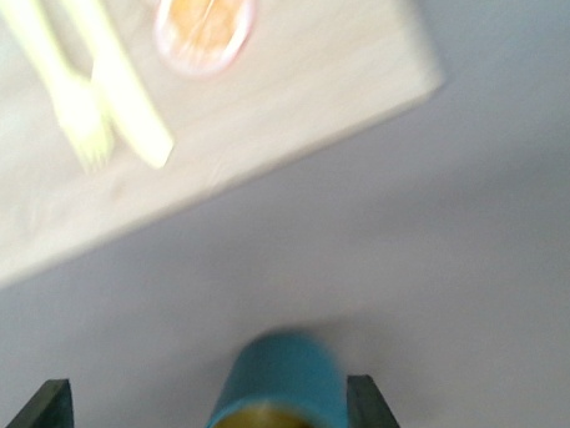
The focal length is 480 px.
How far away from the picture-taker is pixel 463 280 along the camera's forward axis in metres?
0.328

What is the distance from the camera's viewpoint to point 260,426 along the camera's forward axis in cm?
33.7

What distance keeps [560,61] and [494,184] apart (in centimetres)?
8.1

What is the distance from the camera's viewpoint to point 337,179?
12.71 inches

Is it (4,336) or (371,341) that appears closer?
(371,341)

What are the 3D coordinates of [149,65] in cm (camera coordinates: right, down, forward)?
(-8.7, -9.5, 30.0)

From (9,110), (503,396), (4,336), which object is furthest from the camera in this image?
(4,336)

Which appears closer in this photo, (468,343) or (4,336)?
(468,343)

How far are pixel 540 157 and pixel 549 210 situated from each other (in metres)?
0.034

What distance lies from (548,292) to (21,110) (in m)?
0.369

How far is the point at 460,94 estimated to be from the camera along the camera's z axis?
1.015ft

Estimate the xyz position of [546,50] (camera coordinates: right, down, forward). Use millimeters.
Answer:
(156, -98, 301)

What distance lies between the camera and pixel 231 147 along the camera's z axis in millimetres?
308

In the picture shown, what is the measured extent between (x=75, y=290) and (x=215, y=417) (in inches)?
6.15

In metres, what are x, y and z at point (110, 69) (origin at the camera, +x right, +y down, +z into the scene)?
(-0.113, -0.094, 0.302)

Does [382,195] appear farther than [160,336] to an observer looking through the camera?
No

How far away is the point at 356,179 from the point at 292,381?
0.134 metres

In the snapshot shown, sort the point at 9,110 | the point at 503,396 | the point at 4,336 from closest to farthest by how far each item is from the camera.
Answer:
the point at 9,110
the point at 503,396
the point at 4,336

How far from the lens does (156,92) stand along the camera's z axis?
0.995 feet

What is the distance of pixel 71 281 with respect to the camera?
0.348 meters

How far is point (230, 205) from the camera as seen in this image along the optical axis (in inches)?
12.91

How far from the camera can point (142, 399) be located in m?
0.360

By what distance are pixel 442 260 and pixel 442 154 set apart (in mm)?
69
